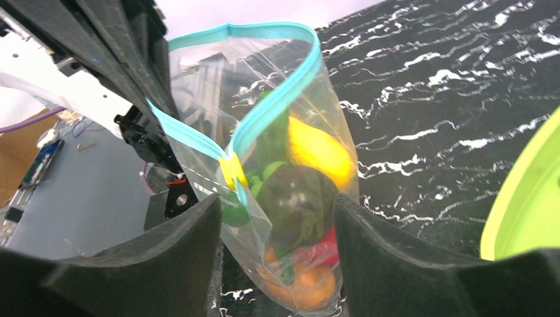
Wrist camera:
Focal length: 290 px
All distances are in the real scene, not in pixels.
distance the point at (461, 45) to the point at (386, 269): 48.6 centimeters.
the point at (26, 303) observed depth: 4.0 centimeters.
the point at (61, 234) rearward offset from the point at (461, 45): 11.4 centimeters.
depth reading for the point at (235, 296): 35.1 centimeters.
depth order the point at (386, 269) vs the point at (208, 226) - farther: The point at (208, 226).
